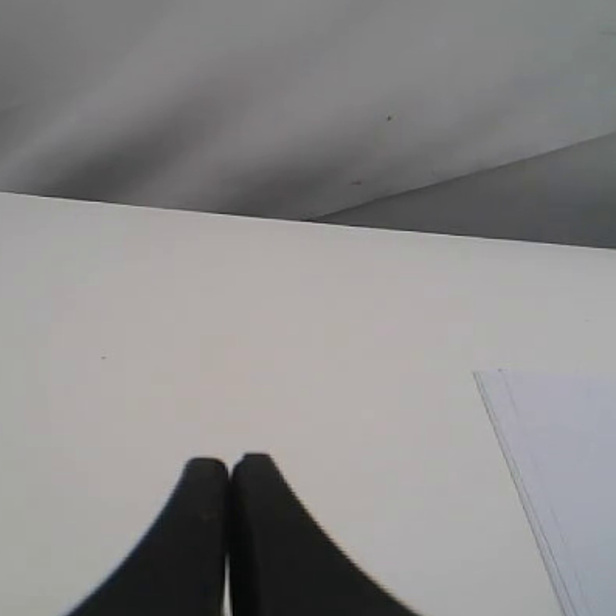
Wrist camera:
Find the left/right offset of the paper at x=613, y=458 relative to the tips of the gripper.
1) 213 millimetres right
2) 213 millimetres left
1) 213 millimetres right
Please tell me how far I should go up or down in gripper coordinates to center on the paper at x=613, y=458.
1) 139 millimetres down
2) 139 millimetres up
1) 139 millimetres down
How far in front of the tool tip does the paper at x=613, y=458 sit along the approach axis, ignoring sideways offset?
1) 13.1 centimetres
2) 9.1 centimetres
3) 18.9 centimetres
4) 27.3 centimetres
4) 27.3 centimetres
